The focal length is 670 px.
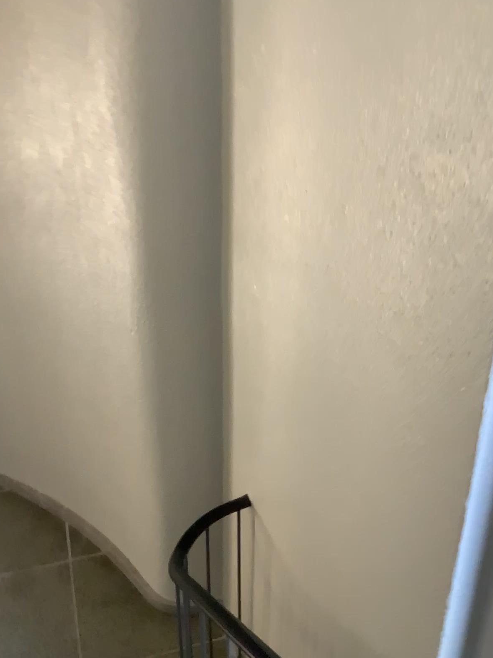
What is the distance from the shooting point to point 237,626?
163cm

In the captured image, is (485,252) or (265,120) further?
(265,120)

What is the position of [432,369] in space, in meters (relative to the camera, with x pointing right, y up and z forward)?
(0.32, -0.07, 1.16)

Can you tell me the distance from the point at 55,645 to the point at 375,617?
6.36ft

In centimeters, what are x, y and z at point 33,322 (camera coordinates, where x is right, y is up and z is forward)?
(-103, 3, 324)

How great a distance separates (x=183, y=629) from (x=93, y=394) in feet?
4.46

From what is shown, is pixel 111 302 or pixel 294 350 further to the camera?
pixel 111 302

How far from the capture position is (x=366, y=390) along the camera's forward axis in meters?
1.43

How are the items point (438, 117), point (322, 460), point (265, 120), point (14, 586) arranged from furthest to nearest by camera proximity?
point (14, 586) → point (265, 120) → point (322, 460) → point (438, 117)

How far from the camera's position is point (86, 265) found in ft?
9.01

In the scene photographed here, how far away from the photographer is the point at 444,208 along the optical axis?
3.50 ft

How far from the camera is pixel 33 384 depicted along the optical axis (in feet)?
11.3

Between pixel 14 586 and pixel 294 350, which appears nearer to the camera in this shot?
pixel 294 350

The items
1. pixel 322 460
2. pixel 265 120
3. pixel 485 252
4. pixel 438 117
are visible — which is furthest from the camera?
pixel 265 120

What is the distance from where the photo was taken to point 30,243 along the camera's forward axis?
119 inches

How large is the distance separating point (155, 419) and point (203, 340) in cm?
39

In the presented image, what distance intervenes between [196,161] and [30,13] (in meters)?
0.90

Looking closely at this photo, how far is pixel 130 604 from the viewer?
3.11 meters

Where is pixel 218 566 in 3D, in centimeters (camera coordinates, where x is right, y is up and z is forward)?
(-12, -99, 277)

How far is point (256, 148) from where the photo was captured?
192 centimetres

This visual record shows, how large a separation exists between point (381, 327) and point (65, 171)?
5.78 ft

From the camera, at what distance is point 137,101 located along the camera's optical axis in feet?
7.15

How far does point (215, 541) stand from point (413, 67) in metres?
2.11
